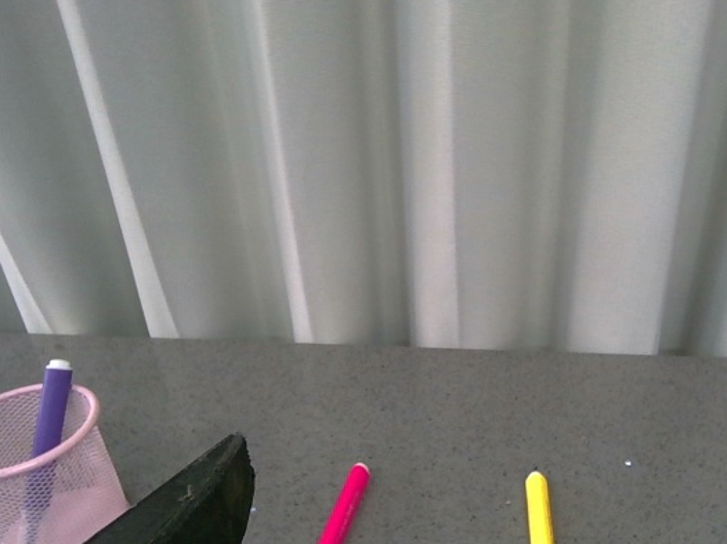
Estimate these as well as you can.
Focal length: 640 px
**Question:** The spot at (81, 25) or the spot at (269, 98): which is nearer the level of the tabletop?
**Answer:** the spot at (269, 98)

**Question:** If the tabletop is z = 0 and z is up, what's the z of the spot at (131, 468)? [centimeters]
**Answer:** about 0.0 cm

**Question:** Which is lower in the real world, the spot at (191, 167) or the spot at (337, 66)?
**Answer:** the spot at (191, 167)

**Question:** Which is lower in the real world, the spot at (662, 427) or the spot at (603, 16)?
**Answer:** the spot at (662, 427)

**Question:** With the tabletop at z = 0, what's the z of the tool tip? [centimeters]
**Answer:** about 26.2 cm

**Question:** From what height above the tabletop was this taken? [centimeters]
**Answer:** about 32.8 cm

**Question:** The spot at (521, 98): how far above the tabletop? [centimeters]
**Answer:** about 24.6 cm

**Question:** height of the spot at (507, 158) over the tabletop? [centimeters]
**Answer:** about 19.6 cm

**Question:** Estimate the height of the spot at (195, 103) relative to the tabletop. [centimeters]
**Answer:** about 24.5 cm

